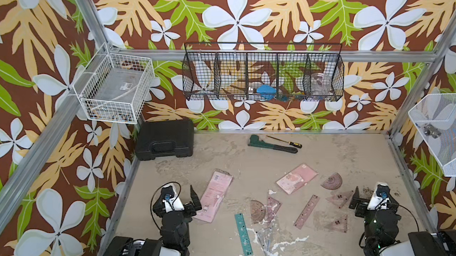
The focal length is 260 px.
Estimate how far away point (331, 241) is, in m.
0.91
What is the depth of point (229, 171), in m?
1.09
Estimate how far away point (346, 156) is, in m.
1.14
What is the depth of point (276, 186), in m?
1.04
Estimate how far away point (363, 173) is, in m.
1.08
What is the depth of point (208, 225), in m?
0.95
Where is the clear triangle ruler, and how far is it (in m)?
(270, 237), 0.910 m
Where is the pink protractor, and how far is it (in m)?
(257, 209), 0.979 m
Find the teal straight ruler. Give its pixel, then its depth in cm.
(240, 220), 95.0 cm
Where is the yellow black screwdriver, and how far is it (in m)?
(298, 146), 1.162 m
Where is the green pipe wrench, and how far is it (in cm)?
(255, 140), 117.9 cm
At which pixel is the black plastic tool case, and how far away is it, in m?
(171, 138), 1.188 m
